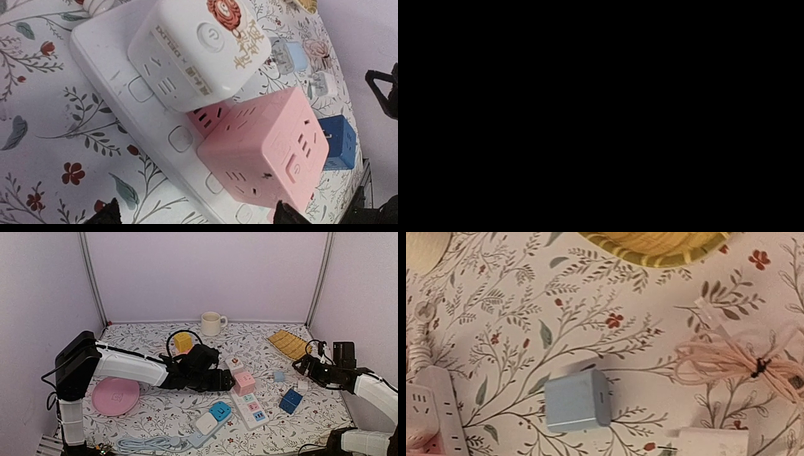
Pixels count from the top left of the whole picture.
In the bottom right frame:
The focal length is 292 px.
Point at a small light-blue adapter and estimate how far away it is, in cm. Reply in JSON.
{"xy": [577, 399], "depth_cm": 20.1}
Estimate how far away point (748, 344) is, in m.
0.17
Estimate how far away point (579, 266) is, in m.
0.27
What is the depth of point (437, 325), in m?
0.39
